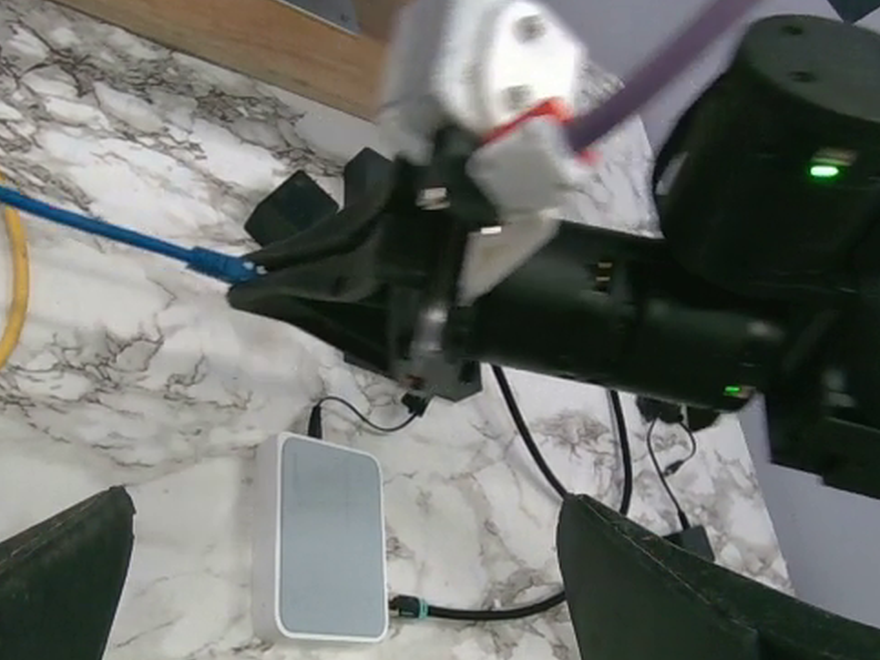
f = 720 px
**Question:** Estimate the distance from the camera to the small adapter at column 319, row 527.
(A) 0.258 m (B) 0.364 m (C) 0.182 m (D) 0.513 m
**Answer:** B

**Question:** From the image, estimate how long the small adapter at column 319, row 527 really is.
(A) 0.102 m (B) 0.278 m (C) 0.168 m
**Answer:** A

